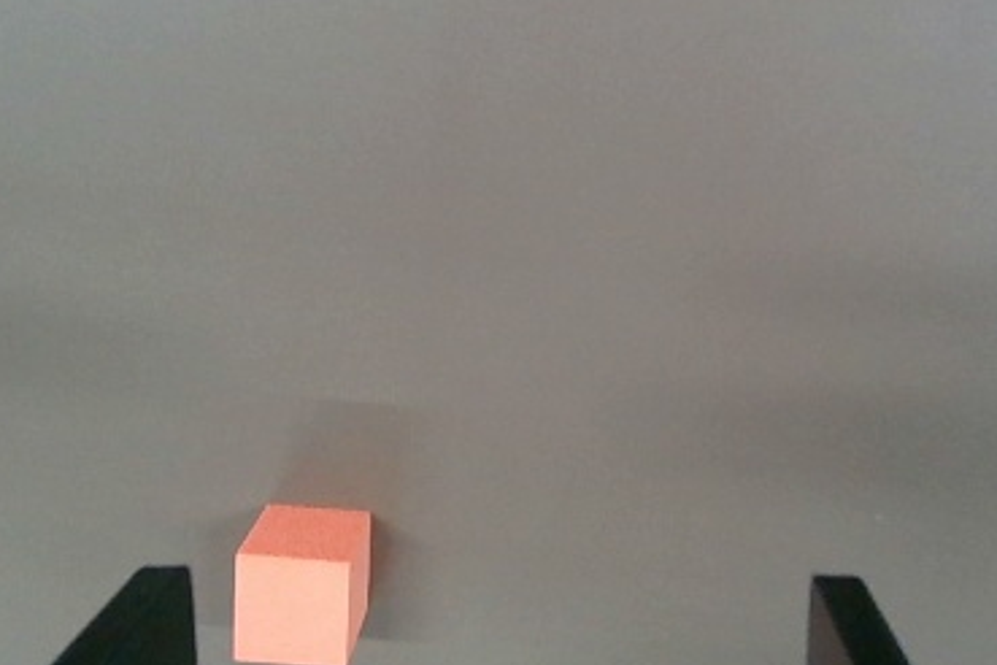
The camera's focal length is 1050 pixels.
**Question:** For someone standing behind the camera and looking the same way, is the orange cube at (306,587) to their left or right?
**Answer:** left

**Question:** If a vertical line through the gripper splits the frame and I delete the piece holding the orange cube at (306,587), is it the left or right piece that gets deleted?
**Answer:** left

